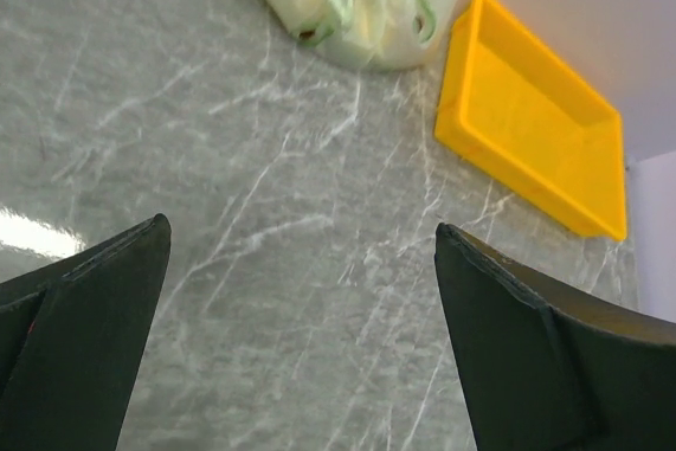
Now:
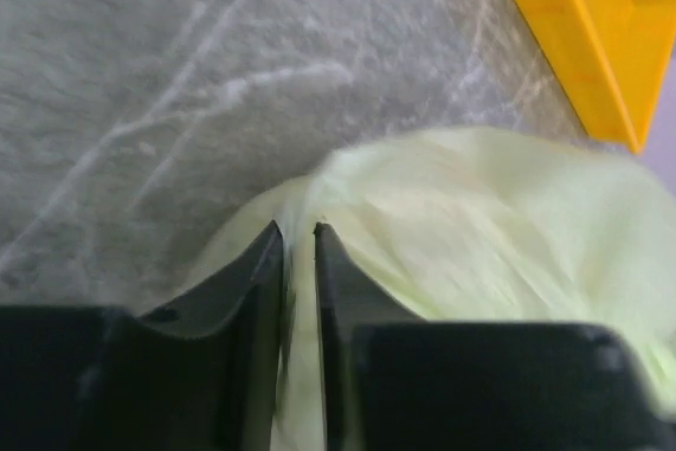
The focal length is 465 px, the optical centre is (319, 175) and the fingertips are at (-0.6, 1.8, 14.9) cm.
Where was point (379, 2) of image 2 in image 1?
[342, 174]
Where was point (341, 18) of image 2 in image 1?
[317, 188]
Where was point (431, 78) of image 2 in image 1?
[396, 213]
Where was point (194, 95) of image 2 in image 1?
[234, 244]
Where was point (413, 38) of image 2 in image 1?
[373, 190]
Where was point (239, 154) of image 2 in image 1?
[265, 276]
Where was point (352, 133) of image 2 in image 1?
[340, 256]
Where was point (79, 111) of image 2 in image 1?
[175, 261]
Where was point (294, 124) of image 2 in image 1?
[297, 255]
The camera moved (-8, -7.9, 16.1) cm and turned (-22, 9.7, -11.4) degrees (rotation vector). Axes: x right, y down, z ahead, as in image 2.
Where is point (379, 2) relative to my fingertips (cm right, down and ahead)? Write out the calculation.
Match in image 1: (342, 174)
Lens distortion: small
Without the rotation = (342, 174) rotated by (22, -9.7, 11.4) degrees = (280, -17)
Parallax in x = 280 − 379 = -99 px
Pixels from centre = 280 − 319 = -39 px
Depth = (focal length × move right − pixels from centre × move ahead) ÷ parallax = (465 × (-8) − (-39) × 16.1) ÷ (-99) = (-3720 − (-627.9)) ÷ (-99) = -3092.1 ÷ (-99) = 31.2 cm
Right of the camera = (x − centre x) × depth ÷ focal length = (379 − 319) × 31.2 ÷ 465 = 4.0 cm
Down from the camera = (y − centre y) × depth ÷ focal length = (2 − 175) × 31.2 ÷ 465 = -11.6 cm
Offset = (right, down, depth) − fingertips = (4.0, -11.6, 31.2) − (-0.6, 1.8, 14.9) = (4.6, -13.4, 16.3) cm
Between the fingers? no
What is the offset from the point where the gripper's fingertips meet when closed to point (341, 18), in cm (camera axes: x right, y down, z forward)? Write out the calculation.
Match in image 1: (317, 188)
Lens distortion: small
Without the rotation = (317, 188) rotated by (22, -9.7, 11.4) degrees = (250, -8)
Parallax in x = 250 − 341 = -91 px
Pixels from centre = 250 − 319 = -69 px
Depth = (focal length × move right − pixels from centre × move ahead) ÷ parallax = (465 × (-8) − (-69) × 16.1) ÷ (-91) = (-3720 − (-1110.9)) ÷ (-91) = -2609.1 ÷ (-91) = 28.7 cm
Right of the camera = (x − centre x) × depth ÷ focal length = (341 − 319) × 28.7 ÷ 465 = 1.4 cm
Down from the camera = (y − centre y) × depth ÷ focal length = (18 − 175) × 28.7 ÷ 465 = -9.7 cm
Offset = (right, down, depth) − fingertips = (1.4, -9.7, 28.7) − (-0.6, 1.8, 14.9) = (2.0, -11.5, 13.8) cm
Between the fingers? no
